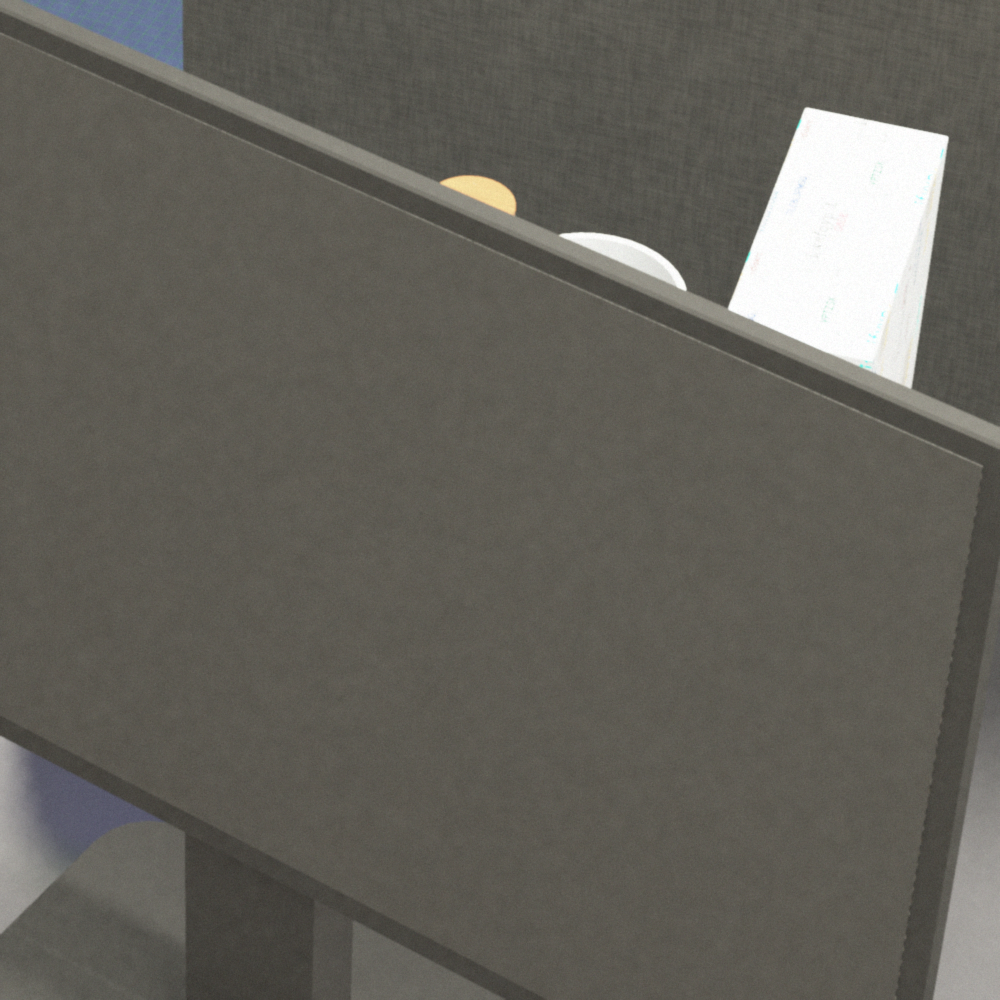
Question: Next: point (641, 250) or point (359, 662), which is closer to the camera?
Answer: Point (359, 662)

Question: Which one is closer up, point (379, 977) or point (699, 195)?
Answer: Point (379, 977)

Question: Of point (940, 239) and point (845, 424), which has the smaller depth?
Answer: Point (845, 424)

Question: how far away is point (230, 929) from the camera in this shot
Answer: ~5 feet

